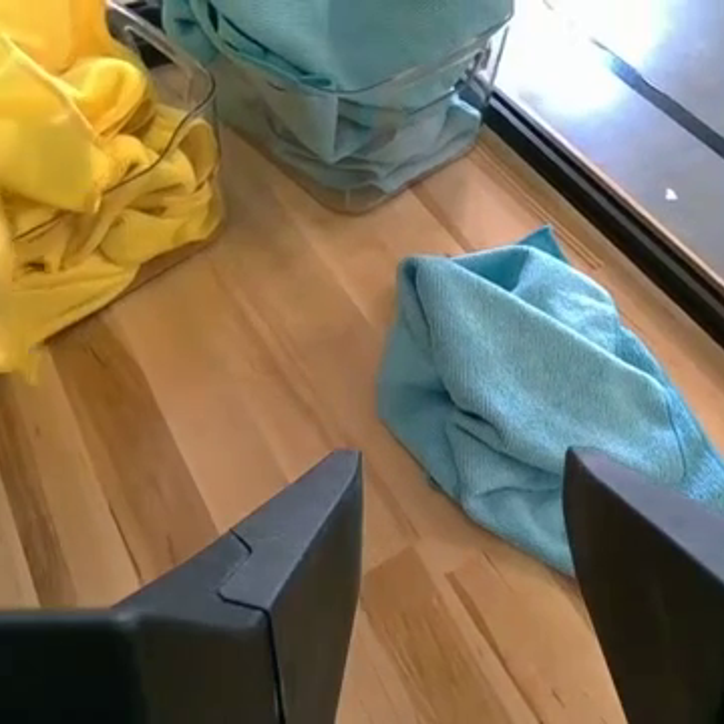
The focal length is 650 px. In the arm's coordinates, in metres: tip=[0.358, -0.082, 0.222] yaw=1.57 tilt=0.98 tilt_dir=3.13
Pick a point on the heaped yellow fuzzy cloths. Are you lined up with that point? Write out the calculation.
Heaped yellow fuzzy cloths: at (19, 184)
Going straight down, the gripper lands at: (423, 696)
Error right in the picture: about -0.209 m
Error up in the picture: about 0.217 m
Picture right, in the arm's axes = (cos(yaw), sin(yaw)) = (cos(1.57), sin(1.57)) = (0.001, 1.000)
Picture up, in the arm's axes = (-sin(yaw), cos(yaw)) = (-1.000, 0.001)
Move = error right * picture right + error up * picture up = -0.209 * (0.001, 1.000) + 0.217 * (-1.000, 0.001) = (-0.217, -0.209) m
Target = tip + move = (0.358, -0.082) + (-0.217, -0.209) = (0.141, -0.291) m
Length of the move = sqrt((-0.217)^2 + (-0.209)^2) = 0.301 m
Lined up (within 0.02 m)? 0.301 >= 0.02, so no
